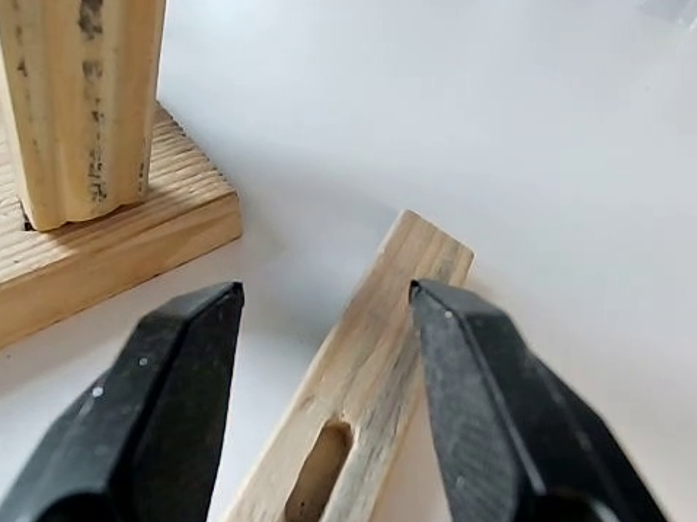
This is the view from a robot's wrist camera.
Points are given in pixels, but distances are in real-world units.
est. distance the spot at (150, 2) to the spot at (310, 489): 5 inches
camera-to-spot at (235, 246) distance: 7 inches
sensor-to-spot at (601, 426) distance: 2 inches
